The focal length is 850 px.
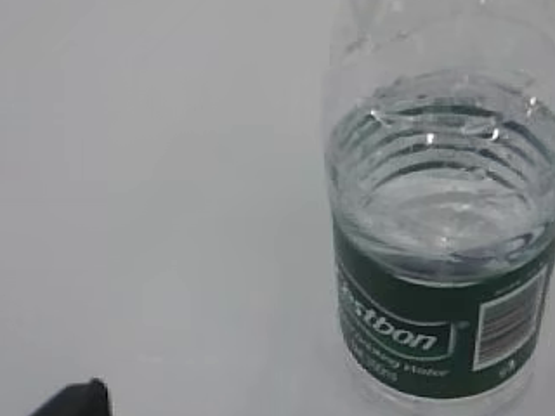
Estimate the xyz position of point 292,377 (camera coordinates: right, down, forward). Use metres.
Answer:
(0.005, 0.053, 0.266)

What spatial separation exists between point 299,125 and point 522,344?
0.502 feet

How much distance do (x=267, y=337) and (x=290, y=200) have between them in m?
0.061

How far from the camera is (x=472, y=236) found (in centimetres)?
18.3

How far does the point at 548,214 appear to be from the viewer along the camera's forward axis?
18.6 centimetres

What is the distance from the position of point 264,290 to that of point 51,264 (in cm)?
7.9

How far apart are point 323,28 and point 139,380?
0.619 ft

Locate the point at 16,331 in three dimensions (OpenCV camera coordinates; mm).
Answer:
(-87, 42, 290)

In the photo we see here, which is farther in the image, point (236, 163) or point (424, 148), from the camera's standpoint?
point (236, 163)

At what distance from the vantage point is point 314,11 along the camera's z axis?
0.395 meters

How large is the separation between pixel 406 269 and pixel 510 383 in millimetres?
66

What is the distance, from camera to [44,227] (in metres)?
0.322

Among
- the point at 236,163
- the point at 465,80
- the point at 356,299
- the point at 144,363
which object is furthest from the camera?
the point at 236,163

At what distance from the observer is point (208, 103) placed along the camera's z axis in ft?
1.181

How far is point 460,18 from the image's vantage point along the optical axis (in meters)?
0.163

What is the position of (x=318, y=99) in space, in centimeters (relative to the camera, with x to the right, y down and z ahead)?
(1.7, -4.5, 35.4)

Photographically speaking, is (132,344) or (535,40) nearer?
(132,344)

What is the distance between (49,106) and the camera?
0.370m

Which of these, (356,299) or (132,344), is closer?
(356,299)

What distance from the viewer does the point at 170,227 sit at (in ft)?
1.033

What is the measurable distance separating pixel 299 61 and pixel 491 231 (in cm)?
20.4

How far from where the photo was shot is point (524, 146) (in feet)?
0.580

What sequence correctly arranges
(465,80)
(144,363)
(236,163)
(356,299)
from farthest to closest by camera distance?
(236,163) > (144,363) > (356,299) > (465,80)
